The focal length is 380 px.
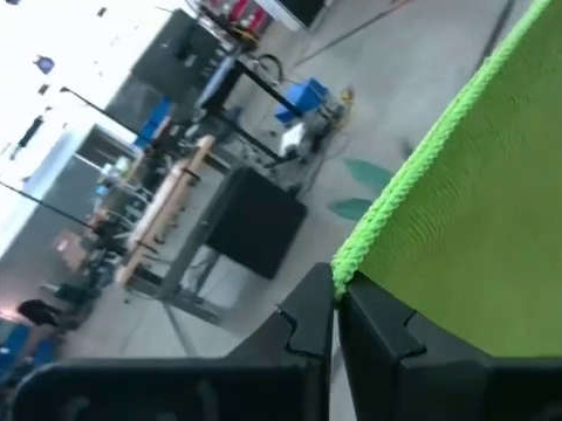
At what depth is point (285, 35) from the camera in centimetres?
567.6

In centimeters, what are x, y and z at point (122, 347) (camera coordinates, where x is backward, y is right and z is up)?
(-473.0, -195.3, -169.8)

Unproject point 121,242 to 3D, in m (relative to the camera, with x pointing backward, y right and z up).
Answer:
(-3.117, -1.289, -0.262)

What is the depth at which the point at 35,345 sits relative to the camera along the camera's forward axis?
4.185 metres

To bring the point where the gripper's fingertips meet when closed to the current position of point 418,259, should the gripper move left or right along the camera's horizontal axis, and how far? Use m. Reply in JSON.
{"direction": "right", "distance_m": 0.029}

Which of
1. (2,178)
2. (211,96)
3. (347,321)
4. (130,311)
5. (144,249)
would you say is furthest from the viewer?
(130,311)

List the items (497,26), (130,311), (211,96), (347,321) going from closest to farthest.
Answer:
(347,321), (497,26), (211,96), (130,311)

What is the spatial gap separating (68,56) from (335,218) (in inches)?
121.87

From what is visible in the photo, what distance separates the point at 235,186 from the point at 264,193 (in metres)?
0.203

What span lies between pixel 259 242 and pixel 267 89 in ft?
5.064

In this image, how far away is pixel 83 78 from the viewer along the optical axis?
380.3cm

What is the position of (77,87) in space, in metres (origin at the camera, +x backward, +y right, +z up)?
(-3.796, -1.987, 1.209)

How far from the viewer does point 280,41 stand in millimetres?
5657

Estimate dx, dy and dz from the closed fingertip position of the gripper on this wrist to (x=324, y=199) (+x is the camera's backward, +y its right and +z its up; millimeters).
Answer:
(-2669, 308, 101)

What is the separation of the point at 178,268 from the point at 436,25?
264.4cm

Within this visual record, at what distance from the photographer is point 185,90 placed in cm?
316.2

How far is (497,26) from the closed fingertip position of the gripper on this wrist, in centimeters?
269.9

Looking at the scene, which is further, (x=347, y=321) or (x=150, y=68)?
(x=150, y=68)

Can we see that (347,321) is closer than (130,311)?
Yes

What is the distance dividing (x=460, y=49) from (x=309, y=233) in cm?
156.1

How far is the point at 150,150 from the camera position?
11.034 ft

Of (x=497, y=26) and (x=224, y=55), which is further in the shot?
(x=224, y=55)

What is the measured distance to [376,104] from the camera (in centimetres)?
290.1

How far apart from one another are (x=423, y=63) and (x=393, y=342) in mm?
2980

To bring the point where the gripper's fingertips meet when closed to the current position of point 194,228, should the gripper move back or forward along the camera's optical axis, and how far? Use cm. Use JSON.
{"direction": "forward", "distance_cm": 270.0}

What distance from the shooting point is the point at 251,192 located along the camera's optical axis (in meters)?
2.615

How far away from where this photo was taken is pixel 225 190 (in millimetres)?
2708
